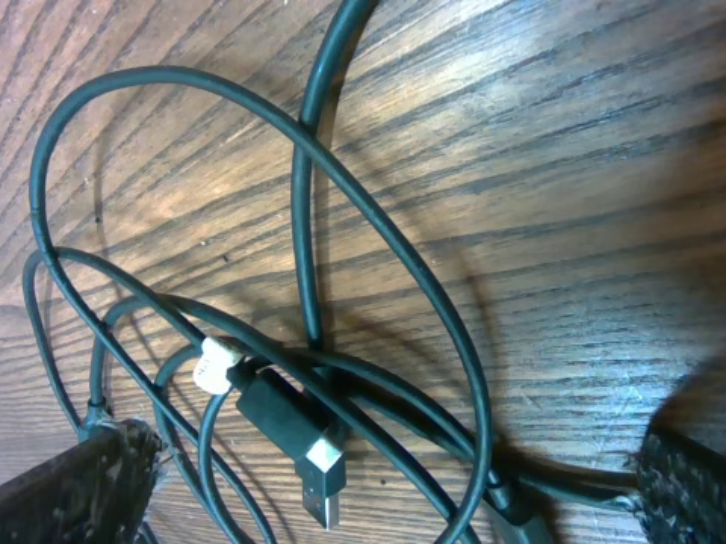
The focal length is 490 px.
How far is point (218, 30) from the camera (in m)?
0.102
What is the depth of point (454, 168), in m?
0.091
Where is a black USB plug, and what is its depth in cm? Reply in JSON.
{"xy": [286, 414], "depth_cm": 11.5}
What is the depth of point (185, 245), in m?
0.136
